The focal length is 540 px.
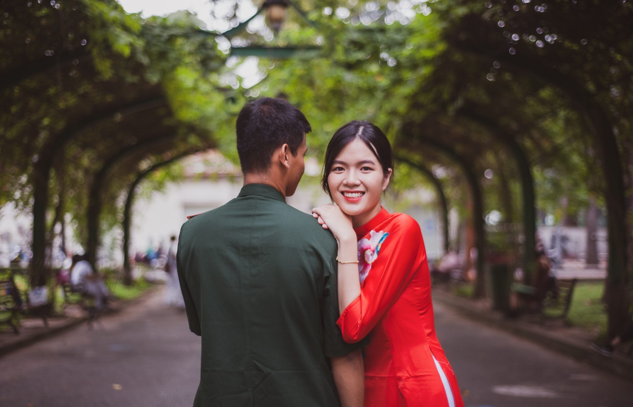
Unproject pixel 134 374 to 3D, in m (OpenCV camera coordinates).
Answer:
(-2.33, 2.19, 6.89)

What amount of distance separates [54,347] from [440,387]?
8.52 metres

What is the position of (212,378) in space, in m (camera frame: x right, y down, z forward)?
(-0.35, 0.58, 1.79)

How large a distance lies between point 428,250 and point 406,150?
20125mm

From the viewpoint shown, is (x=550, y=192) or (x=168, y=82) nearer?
(x=168, y=82)

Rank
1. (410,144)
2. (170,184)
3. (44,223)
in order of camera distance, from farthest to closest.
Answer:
1. (170,184)
2. (410,144)
3. (44,223)

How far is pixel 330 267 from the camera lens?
1780 mm

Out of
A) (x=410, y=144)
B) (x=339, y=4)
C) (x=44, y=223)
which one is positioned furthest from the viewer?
(x=410, y=144)

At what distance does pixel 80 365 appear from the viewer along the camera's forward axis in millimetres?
7445

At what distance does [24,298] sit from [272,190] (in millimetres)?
9996

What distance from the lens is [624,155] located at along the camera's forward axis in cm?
787

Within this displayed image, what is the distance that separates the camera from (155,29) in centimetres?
838

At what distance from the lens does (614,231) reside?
7.68 m

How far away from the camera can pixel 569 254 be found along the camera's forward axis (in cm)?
3042

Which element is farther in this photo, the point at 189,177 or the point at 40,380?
the point at 189,177

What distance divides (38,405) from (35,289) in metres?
5.95

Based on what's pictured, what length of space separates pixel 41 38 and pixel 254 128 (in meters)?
6.52

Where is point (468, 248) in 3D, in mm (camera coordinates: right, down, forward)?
(5010, 1476, 17688)

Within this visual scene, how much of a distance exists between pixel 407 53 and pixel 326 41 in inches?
52.2

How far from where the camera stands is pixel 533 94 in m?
9.29

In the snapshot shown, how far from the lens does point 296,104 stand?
13.0 metres

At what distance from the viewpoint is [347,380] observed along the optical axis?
72.6 inches
